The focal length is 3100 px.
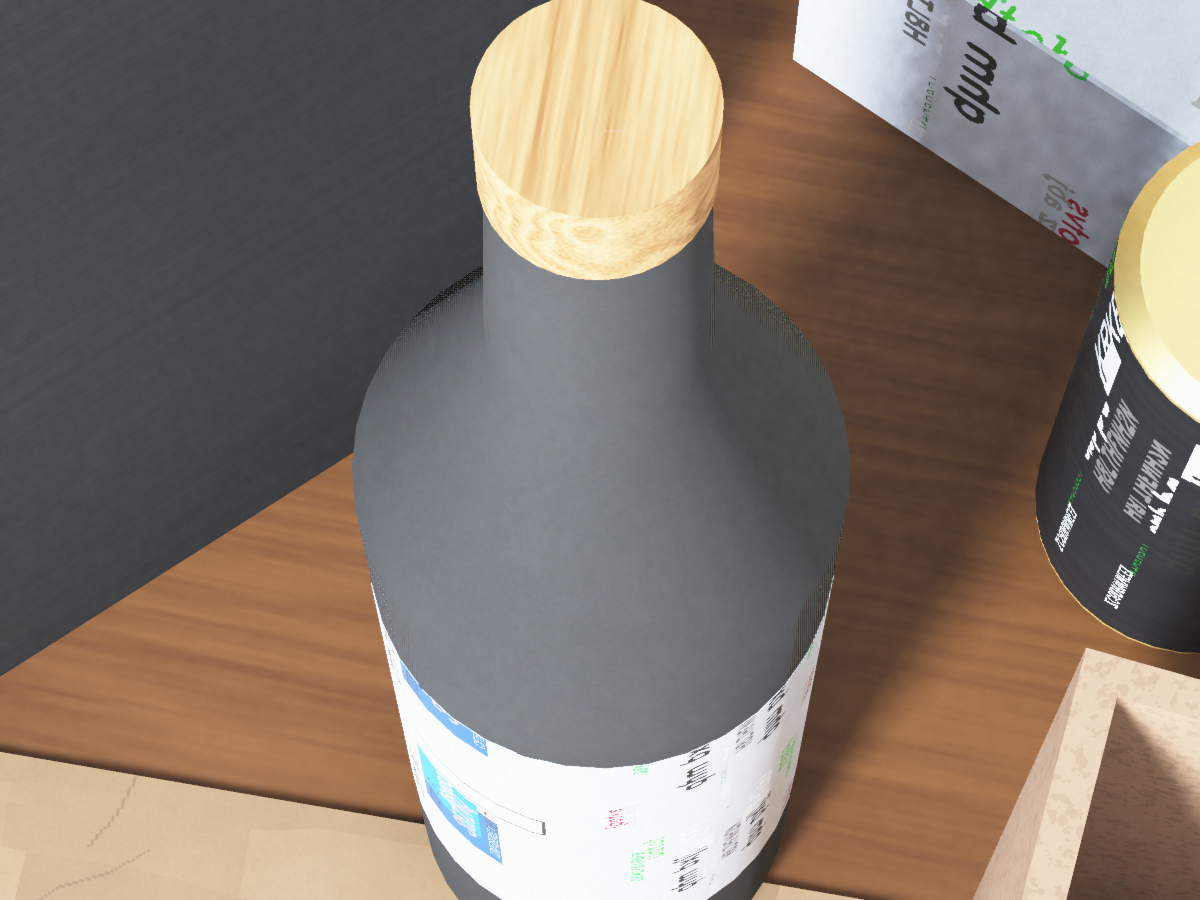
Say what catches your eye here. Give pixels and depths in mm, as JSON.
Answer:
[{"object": "bottle", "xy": [601, 493], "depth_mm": 428}]

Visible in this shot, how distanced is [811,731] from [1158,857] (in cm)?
12.1

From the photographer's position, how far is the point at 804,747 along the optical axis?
651mm

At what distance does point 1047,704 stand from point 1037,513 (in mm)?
41

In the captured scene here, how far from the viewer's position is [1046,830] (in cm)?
46.7

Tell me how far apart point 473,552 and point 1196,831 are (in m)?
0.152

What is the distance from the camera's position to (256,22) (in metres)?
0.499

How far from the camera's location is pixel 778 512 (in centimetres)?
45.0

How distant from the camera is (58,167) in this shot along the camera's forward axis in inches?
19.61

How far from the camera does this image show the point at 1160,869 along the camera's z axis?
55.0cm

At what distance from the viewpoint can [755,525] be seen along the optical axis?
446 mm

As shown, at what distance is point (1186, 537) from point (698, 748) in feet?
0.474

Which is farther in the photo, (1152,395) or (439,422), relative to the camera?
(1152,395)

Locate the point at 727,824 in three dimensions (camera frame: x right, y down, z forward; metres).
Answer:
(0.023, 0.067, 0.551)

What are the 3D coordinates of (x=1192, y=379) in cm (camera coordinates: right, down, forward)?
(10.5, -1.2, 54.9)

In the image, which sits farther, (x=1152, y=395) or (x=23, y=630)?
(x=23, y=630)

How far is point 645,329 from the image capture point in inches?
15.49

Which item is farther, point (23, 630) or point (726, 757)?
point (23, 630)
